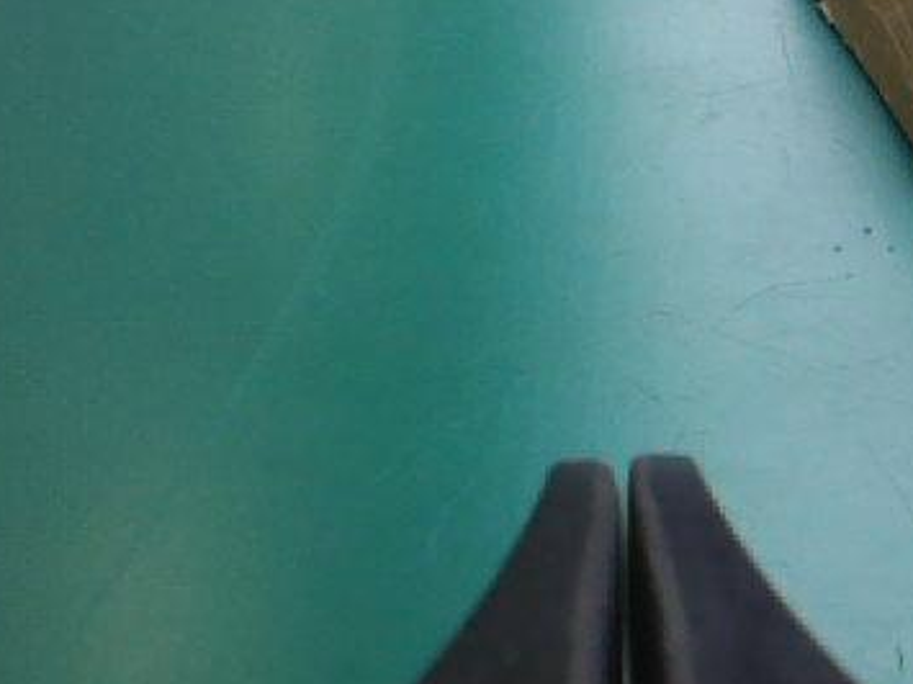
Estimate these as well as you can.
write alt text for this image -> Dark gripper fingers over a scratched teal surface with a brown edge in one corner.
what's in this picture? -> A wrist-camera view of a scuffed teal-green surface, with two dark gripper fingers close together at the bottom and a brown, wood-like edge in the top right corner.
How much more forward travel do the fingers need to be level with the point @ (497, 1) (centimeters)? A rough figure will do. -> Approx. 42 cm.
